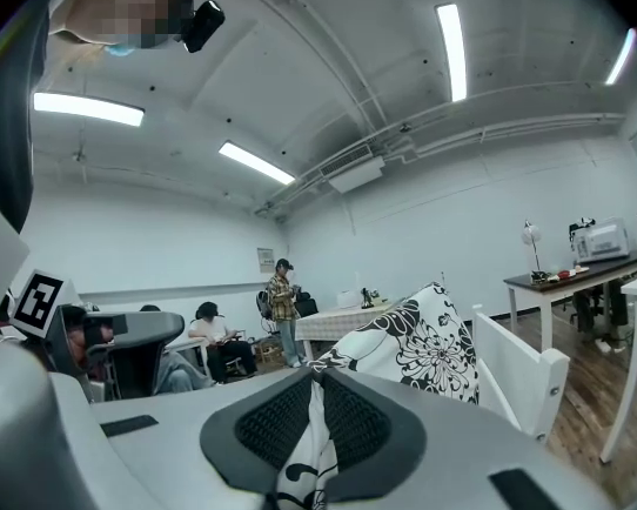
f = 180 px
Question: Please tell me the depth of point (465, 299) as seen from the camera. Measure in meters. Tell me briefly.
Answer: From the viewpoint of this photo, point (465, 299) is 2.262 meters away.

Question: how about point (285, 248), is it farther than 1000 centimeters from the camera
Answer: No

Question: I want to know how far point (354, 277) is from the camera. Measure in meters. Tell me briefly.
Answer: From the viewpoint of this photo, point (354, 277) is 3.404 meters away.

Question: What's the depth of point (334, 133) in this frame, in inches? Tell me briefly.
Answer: Looking through the camera, point (334, 133) is about 107.4 inches away.

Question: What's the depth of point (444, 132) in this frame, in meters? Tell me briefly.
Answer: Along the camera's viewing axis, point (444, 132) is 2.406 meters out.

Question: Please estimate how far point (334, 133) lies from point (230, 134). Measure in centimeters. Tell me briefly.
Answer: The estimated distance from point (230, 134) to point (334, 133) is 162.7 centimeters.

